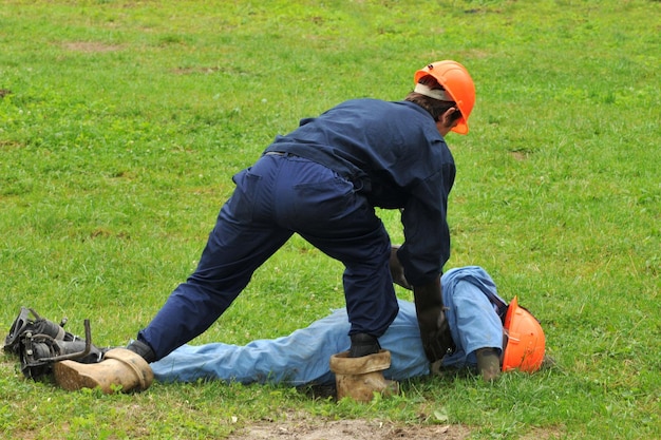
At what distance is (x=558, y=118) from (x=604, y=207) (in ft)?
22.7

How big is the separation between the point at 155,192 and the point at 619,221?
16.5 feet

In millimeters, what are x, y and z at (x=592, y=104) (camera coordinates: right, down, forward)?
(3602, -1580, 27953)

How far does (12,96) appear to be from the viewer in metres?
26.7

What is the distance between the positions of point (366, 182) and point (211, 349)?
1678 mm

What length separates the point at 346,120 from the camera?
10.8 meters

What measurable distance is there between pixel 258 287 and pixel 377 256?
4.87 m

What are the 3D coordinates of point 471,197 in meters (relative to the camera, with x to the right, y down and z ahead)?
(1.43, -0.22, 20.62)

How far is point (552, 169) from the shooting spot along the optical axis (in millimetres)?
22078

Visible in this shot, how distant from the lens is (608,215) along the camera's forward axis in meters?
18.9

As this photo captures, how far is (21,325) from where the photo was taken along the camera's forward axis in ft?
35.0

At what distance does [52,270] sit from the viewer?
16.0 m

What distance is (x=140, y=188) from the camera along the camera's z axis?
21125mm

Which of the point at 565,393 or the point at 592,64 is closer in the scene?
the point at 565,393

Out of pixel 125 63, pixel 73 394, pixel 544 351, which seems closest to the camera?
pixel 73 394

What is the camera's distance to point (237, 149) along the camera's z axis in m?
24.0

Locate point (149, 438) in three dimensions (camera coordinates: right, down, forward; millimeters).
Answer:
(-808, 975, 9086)

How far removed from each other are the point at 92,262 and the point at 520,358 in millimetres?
5810

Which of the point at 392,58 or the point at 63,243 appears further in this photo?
the point at 392,58

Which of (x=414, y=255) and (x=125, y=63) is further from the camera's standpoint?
(x=125, y=63)

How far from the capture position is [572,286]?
49.7ft

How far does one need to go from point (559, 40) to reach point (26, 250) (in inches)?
900

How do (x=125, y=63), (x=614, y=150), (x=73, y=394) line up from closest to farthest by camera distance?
(x=73, y=394) → (x=614, y=150) → (x=125, y=63)
